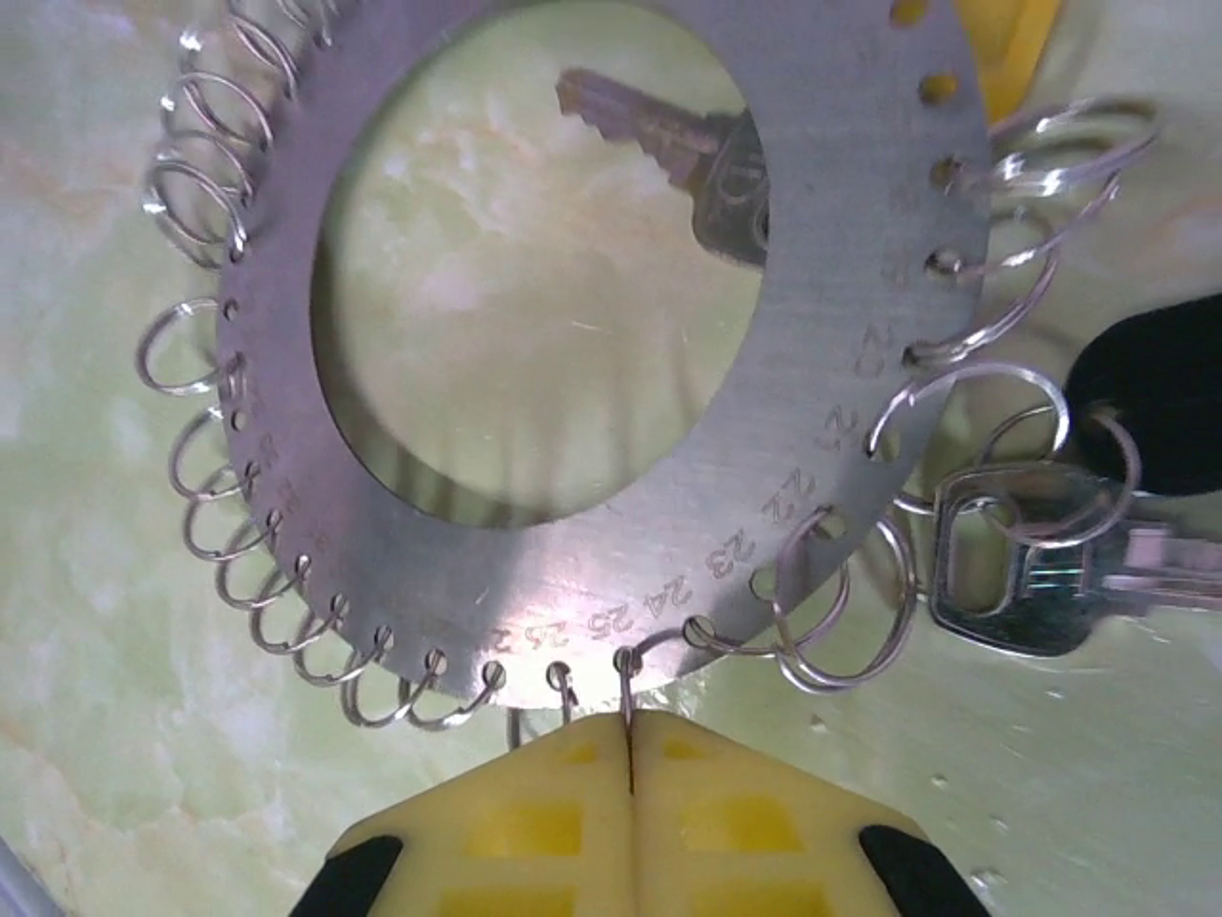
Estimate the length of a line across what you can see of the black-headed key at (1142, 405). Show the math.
Real size ≈ 2.2 cm
Opposite edges: (1142, 314), (1142, 490)
Size in pixels = 490 − 314 = 176 px
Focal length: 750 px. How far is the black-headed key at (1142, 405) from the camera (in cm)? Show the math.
Depth = focal length × real size ÷ size in pixels = 750 × 2.2 ÷ 176 = 9.4 cm
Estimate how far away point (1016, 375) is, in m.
0.096
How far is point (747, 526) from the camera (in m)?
0.101
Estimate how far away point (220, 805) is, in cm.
15.2
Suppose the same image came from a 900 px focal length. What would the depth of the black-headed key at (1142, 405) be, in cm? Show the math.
Depth = focal length × real size ÷ size in pixels = 900 × 2.2 ÷ 176 = 11.3 cm
